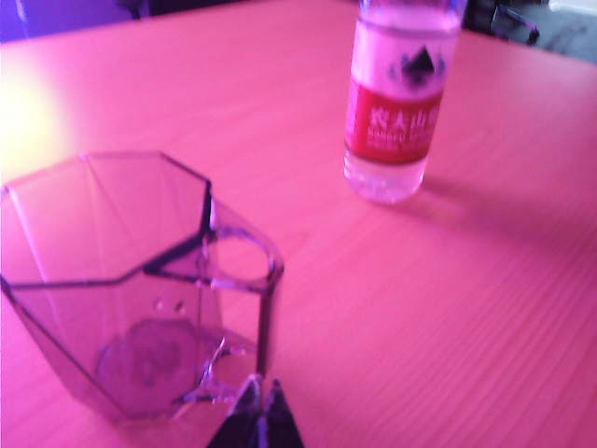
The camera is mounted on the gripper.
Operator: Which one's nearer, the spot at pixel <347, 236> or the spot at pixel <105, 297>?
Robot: The spot at pixel <105, 297>.
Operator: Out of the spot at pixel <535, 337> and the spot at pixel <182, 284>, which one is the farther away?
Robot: The spot at pixel <535, 337>.
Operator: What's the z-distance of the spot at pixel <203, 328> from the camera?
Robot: 0.177 m.
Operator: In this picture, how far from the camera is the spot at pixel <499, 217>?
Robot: 0.324 m.
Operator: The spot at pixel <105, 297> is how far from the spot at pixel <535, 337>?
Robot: 0.224 m.
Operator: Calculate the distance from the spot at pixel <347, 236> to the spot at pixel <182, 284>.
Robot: 0.171 m.
